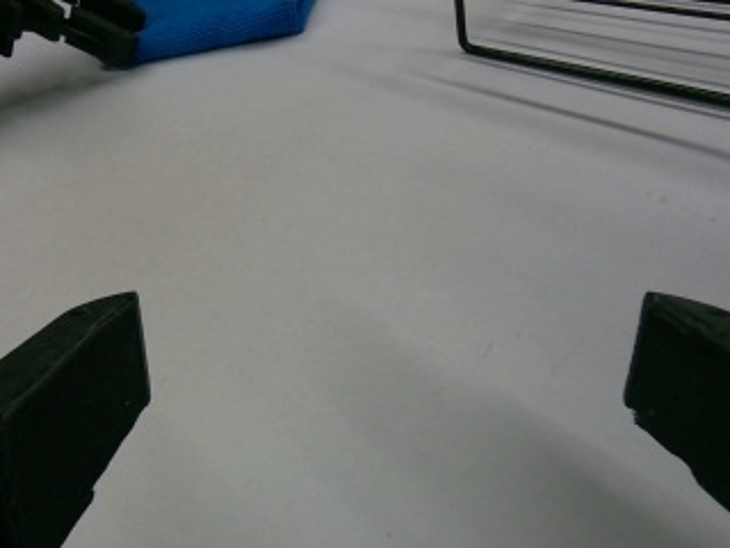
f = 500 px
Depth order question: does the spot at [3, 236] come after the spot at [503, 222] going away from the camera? yes
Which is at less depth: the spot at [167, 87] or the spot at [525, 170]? the spot at [525, 170]
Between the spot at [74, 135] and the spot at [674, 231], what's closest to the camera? the spot at [674, 231]
